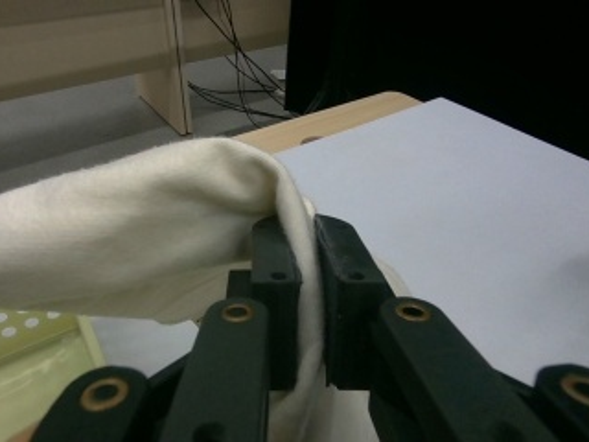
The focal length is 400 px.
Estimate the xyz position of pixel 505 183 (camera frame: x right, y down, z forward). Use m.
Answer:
(0.249, -0.045, 0.491)

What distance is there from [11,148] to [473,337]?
2.07m

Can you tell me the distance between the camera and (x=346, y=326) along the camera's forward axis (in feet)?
0.26

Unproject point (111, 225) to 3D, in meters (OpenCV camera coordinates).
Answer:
(-0.048, 0.001, 0.101)

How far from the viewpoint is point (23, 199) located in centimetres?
10.0

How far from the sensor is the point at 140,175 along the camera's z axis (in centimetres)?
10.1

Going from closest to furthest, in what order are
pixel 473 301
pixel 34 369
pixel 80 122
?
pixel 34 369, pixel 473 301, pixel 80 122

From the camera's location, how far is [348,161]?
20.07 inches

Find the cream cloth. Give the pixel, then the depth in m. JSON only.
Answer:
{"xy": [105, 236], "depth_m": 0.102}

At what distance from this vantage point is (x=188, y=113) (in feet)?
6.00

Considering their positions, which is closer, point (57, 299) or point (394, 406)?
point (394, 406)

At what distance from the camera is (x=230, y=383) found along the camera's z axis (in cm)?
5.4

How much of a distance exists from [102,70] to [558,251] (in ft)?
5.32

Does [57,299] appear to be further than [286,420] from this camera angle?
Yes

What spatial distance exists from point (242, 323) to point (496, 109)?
1231 mm

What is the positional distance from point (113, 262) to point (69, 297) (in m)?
0.02

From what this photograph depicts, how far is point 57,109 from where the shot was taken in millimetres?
2056

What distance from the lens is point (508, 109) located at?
1090 mm
